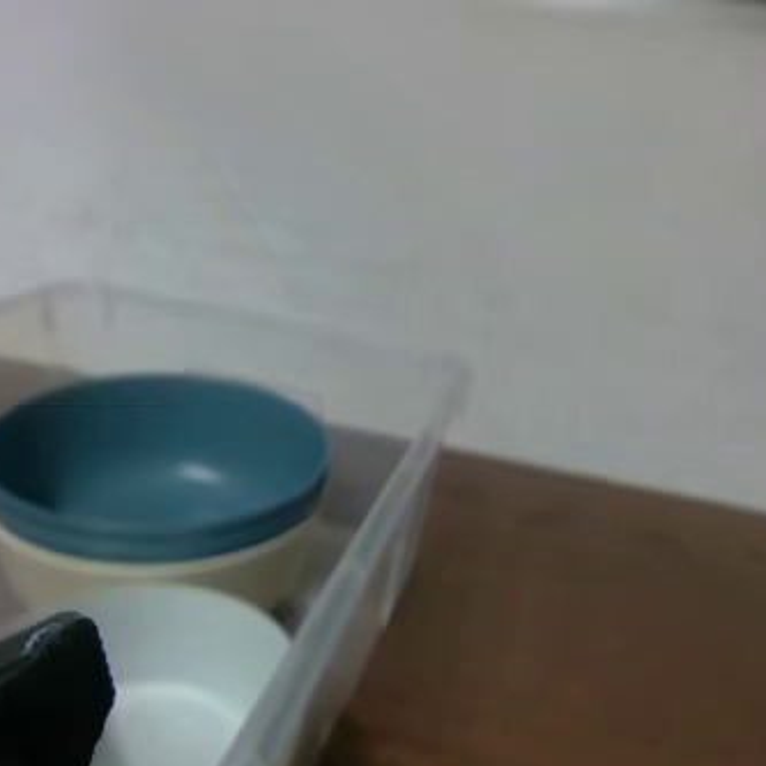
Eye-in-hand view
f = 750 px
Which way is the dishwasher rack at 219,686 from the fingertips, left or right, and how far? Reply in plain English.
I don't see any dishwasher rack in this image.
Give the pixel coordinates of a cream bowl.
139,564
